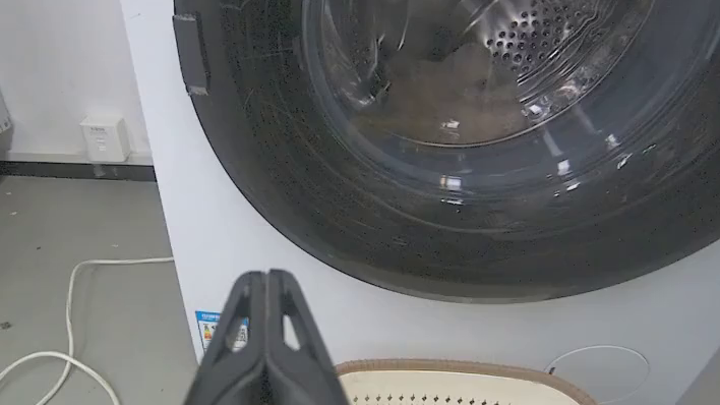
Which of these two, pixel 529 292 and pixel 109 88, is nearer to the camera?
pixel 529 292

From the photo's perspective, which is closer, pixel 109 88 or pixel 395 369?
pixel 395 369

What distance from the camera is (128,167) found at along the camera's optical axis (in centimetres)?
114.7

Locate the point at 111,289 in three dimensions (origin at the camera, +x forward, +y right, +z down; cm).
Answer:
(83.3, -44.8, 15.6)

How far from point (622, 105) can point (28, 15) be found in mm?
1072

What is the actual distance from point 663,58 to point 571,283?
0.651 feet

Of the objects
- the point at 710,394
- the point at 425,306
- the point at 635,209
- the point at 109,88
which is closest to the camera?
the point at 635,209

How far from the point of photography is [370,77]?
1.560 ft

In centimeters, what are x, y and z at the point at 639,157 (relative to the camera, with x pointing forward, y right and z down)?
(44.3, 22.3, -3.5)

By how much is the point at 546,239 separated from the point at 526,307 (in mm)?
130

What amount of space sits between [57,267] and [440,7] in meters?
0.836

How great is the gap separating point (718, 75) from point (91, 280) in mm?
906

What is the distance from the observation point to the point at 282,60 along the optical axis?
0.427 m

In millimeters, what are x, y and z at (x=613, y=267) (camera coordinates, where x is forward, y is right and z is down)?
(472, 221, 59)

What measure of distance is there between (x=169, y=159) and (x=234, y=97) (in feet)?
0.369

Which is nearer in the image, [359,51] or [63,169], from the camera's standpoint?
[359,51]

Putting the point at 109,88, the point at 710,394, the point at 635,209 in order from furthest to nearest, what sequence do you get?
the point at 109,88 → the point at 710,394 → the point at 635,209

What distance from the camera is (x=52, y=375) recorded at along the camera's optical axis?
0.666 meters

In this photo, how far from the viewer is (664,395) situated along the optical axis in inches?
25.16

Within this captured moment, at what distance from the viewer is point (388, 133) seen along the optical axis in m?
0.497

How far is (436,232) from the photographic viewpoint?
18.87 inches

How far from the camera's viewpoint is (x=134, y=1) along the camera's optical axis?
40.1cm

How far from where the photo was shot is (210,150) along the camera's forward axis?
474mm
